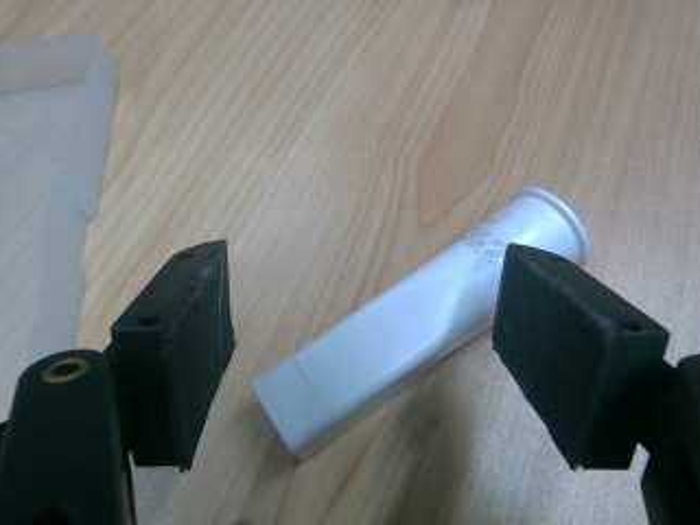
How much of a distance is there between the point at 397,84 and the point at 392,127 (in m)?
0.022

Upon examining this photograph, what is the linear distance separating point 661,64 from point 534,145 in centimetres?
6.3

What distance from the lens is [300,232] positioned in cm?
15.2

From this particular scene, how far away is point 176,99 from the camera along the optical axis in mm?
183

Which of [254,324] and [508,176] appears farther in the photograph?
[508,176]

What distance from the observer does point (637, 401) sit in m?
0.071

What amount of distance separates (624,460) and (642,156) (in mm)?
121

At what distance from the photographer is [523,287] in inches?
3.55

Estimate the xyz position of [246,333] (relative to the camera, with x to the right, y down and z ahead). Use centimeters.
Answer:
(-3.0, 2.1, 13.6)

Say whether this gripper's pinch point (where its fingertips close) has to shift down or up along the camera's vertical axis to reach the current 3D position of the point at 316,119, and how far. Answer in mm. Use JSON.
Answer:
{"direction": "up", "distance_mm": 60}

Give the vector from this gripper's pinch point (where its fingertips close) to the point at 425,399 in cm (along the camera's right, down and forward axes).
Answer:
(1.7, 2.8, 1.2)

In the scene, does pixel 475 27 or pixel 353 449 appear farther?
pixel 475 27

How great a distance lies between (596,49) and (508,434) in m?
0.150

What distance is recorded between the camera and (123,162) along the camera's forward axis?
0.169 meters

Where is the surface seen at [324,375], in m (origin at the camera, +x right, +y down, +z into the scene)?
(-0.006, 0.026, 0.110)

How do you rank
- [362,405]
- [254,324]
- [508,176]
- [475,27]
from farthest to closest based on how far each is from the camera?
[475,27], [508,176], [254,324], [362,405]

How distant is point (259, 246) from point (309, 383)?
0.185 feet

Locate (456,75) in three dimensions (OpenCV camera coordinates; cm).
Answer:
(4.0, -7.1, 18.2)

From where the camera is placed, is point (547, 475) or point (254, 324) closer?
point (547, 475)

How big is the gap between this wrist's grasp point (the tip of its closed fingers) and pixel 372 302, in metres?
0.006

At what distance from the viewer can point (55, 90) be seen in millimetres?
188

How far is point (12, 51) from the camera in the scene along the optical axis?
177mm

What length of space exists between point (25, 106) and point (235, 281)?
126mm

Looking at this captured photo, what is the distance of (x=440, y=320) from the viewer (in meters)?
0.118

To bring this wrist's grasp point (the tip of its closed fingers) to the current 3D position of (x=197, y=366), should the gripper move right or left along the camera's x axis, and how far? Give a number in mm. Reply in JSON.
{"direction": "left", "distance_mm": 29}

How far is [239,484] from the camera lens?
0.117 meters

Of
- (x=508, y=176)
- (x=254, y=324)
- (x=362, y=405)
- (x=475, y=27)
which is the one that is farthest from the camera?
(x=475, y=27)
